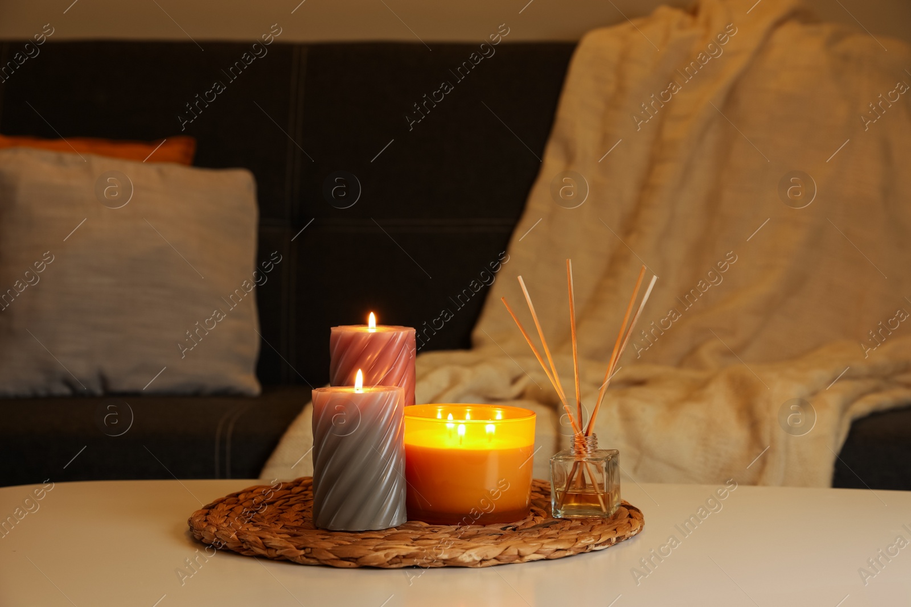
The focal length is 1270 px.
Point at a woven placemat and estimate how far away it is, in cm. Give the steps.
Location: (406, 543)
Edges: (191, 528), (632, 535)
Apparent span = √((632 - 191)² + (535 - 528)²) = 441 px
Actual span ≈ 34.1 cm
Distance from the camera = focal length · actual span / apparent span = 1270 · 34.1 / 441 = 98.2 cm
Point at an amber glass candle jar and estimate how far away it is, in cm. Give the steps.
Location: (468, 463)
Edges: (405, 465), (532, 461)
Apparent span = √((532 - 405)² + (465 - 461)²) = 127 px
Actual span ≈ 10.2 cm
Distance from the camera = focal length · actual span / apparent span = 1270 · 10.2 / 127 = 102.0 cm
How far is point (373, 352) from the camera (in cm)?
107.1
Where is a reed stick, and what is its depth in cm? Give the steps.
Location: (574, 343)
Edges: (569, 259), (579, 425)
Apparent span = √((579 - 569)² + (425 - 259)²) = 166 px
Actual span ≈ 13.9 cm
Distance from the camera = focal length · actual span / apparent span = 1270 · 13.9 / 166 = 106.3 cm
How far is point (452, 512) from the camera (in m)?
1.02
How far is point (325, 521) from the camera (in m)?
1.00
